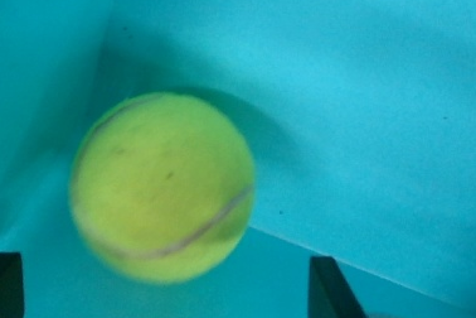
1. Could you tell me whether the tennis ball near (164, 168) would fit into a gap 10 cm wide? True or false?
True.
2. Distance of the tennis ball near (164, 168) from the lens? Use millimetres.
The tennis ball near (164, 168) sits about 164 mm away.
